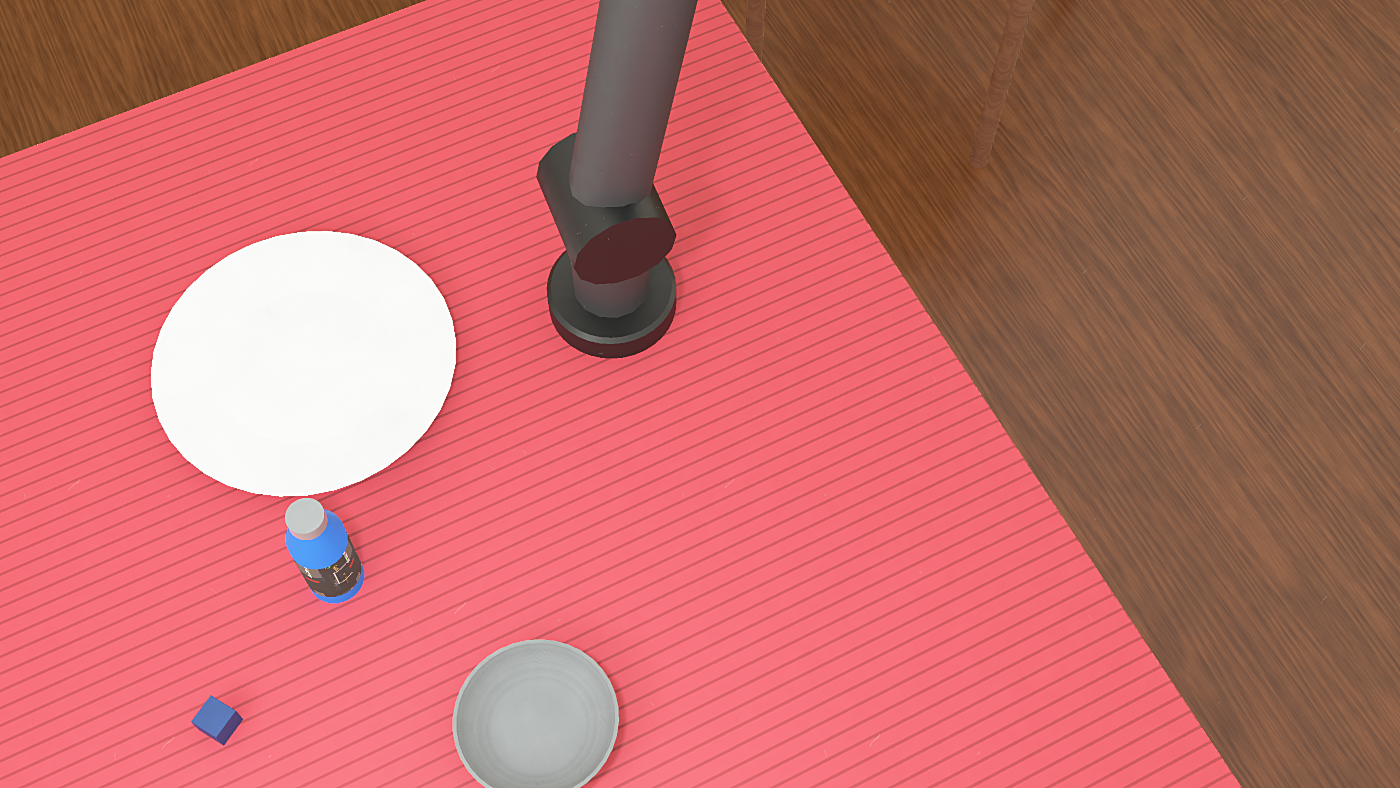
camera range to the bottle near (323, 551)	1.26 meters.
the block near (217, 720) camera distance	1.27 meters.
viewer distance to the bowl near (535, 717)	1.30 meters.
Distance (the plate near (303, 363), the block near (217, 720))	0.33 meters.
the plate near (303, 363) distance from lens	1.44 meters.
